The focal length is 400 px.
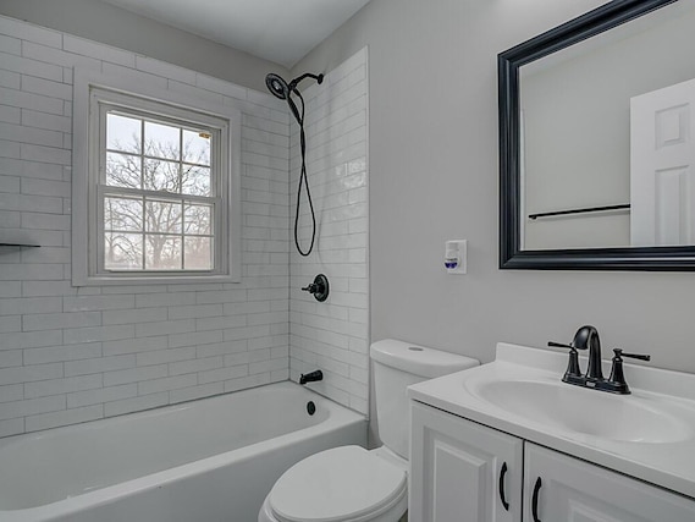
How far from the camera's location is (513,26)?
58.4 inches

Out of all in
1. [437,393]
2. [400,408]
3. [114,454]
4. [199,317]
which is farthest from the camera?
[199,317]

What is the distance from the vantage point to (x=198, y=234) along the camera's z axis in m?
2.46

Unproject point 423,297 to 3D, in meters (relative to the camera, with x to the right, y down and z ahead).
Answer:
(0.34, 0.17, 1.83)

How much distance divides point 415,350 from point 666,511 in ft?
3.46

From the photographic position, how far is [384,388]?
1.72m

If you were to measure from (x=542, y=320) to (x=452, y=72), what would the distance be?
1.07 meters

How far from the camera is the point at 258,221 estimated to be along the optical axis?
104 inches

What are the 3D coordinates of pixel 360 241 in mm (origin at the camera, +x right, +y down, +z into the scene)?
(71, -106, 2163)

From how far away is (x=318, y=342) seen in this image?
2502 millimetres

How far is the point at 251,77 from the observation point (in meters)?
2.62

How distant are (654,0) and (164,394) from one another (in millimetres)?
2678

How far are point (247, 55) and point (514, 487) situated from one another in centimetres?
272

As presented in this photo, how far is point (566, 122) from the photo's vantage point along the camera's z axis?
1.34 metres

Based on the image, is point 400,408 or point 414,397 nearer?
point 414,397

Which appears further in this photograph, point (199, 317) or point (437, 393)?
point (199, 317)

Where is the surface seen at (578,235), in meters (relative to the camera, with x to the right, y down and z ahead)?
(0.74, -0.08, 1.31)

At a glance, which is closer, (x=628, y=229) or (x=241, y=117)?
(x=628, y=229)

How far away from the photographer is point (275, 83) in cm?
254

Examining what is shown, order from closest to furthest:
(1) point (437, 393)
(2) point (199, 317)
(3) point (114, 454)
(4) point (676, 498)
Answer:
(4) point (676, 498), (1) point (437, 393), (3) point (114, 454), (2) point (199, 317)

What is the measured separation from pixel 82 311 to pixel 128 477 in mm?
911

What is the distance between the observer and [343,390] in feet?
7.50

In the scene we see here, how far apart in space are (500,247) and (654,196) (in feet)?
1.56
